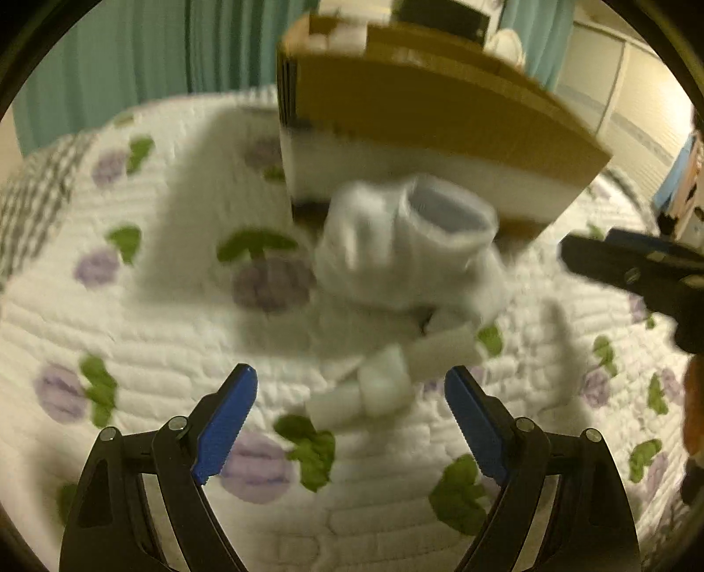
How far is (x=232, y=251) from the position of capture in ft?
0.524

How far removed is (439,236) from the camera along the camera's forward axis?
10.2 centimetres

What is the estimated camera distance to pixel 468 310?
0.122 meters

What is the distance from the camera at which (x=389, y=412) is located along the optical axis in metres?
0.119

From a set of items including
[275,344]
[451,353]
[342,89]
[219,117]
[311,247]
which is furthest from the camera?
[219,117]

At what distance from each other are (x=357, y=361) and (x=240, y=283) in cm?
8.1

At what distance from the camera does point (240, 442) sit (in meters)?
0.117

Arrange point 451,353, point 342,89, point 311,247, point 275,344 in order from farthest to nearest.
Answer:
point 311,247 > point 275,344 > point 451,353 > point 342,89

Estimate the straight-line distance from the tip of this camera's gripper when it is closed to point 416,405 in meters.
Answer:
0.043

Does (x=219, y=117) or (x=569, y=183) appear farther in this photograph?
(x=219, y=117)

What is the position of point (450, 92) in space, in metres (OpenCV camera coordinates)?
(0.043, -0.085, 0.084)

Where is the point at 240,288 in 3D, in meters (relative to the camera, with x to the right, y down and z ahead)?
(-0.064, -0.005, 0.150)

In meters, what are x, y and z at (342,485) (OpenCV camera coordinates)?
(-0.003, 0.092, 0.110)

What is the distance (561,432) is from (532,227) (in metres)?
0.156

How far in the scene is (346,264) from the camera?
106 millimetres

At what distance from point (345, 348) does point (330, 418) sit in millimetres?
39

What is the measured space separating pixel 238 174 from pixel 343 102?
5.05 inches

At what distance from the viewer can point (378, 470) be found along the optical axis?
11.4 centimetres

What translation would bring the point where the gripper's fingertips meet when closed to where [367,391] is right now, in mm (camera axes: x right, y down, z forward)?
(9, 8, -12)

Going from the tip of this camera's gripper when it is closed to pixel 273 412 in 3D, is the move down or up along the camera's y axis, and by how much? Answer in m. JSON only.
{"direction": "down", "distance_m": 0.025}

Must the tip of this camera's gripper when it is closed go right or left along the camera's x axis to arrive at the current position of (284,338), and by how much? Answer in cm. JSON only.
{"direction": "left", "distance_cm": 3.5}

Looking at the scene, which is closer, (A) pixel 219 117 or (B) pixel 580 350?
(B) pixel 580 350

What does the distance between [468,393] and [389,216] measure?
0.245ft

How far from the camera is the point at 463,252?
0.104 metres

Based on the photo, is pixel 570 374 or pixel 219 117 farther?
pixel 219 117

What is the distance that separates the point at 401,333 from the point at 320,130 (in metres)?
0.114

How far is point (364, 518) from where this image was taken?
0.312ft
